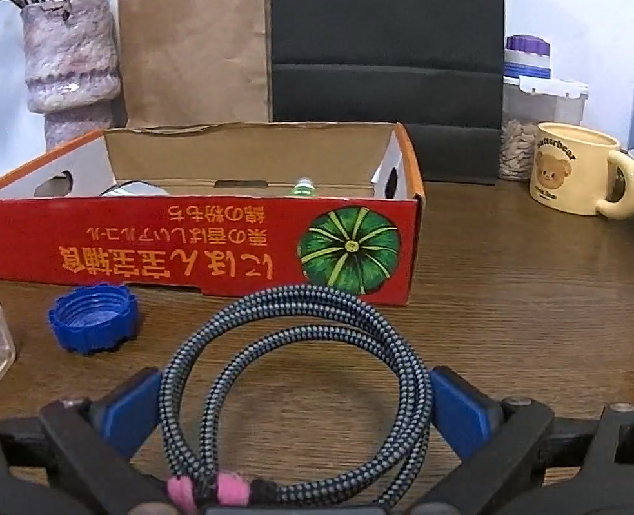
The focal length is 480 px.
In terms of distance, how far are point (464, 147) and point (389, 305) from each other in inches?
11.10

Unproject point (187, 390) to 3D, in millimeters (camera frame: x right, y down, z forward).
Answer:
(-64, 66, 224)

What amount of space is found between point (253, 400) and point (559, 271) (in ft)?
0.817

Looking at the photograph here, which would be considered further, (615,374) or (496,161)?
(496,161)

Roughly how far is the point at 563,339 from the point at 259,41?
46.3 centimetres

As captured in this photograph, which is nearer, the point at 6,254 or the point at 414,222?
the point at 414,222

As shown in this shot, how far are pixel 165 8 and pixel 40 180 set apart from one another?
0.945 feet

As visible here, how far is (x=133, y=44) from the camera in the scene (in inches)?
21.74

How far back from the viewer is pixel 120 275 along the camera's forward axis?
0.305m

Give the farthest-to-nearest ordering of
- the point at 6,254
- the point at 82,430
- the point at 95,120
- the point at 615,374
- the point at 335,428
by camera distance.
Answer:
the point at 95,120 → the point at 6,254 → the point at 615,374 → the point at 335,428 → the point at 82,430

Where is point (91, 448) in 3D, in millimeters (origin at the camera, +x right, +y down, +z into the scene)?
(-38, 32, 70)

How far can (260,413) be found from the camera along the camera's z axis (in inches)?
8.36

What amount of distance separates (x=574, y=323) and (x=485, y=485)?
25.0cm

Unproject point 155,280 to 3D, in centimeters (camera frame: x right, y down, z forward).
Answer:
(-10.6, 1.5, 30.3)

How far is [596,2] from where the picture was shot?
1.657 ft

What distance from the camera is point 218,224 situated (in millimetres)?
278

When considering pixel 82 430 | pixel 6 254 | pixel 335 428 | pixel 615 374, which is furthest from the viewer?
pixel 6 254

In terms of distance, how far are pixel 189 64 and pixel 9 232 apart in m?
0.332

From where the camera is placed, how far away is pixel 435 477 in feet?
0.538

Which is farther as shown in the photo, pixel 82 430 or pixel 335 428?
pixel 335 428

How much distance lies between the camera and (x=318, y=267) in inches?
11.22

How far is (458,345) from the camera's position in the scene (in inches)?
10.18

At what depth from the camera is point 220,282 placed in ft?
0.980
